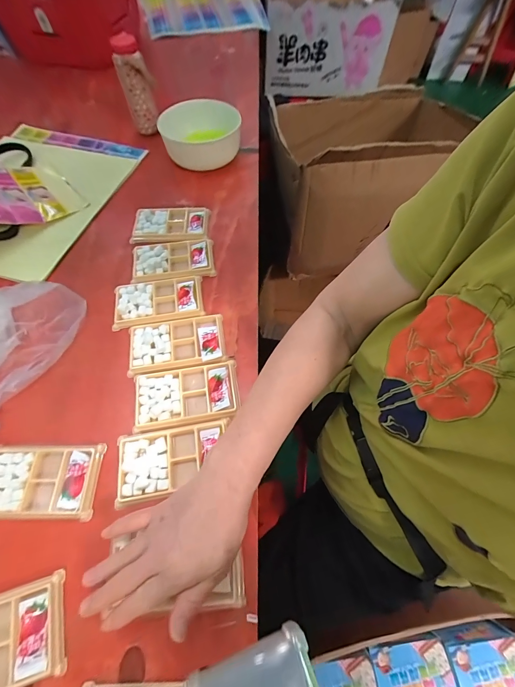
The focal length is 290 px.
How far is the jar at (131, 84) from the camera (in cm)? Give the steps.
Edge pixels: (119, 33), (154, 134)
Actual size ≈ 22.7 cm
Size in pixels = √((154 − 119)² + (134 − 33)²) = 107 px
Depth = focal length × actual size / size in pixels = 290 × 22.7 / 107 = 61.5 cm
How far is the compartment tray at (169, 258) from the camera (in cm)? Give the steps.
Edge pixels: (132, 264), (213, 258)
Actual size ≈ 13.7 cm
Size in pixels = √((213 − 132)² + (264 − 258)²) = 81 px
Depth = focal length × actual size / size in pixels = 290 × 13.7 / 81 = 49.0 cm
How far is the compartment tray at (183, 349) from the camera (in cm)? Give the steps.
Edge pixels: (129, 352), (224, 337)
Actual size ≈ 13.8 cm
Size in pixels = √((224 − 129)² + (352 − 337)²) = 96 px
Depth = focal length × actual size / size in pixels = 290 × 13.8 / 96 = 41.7 cm
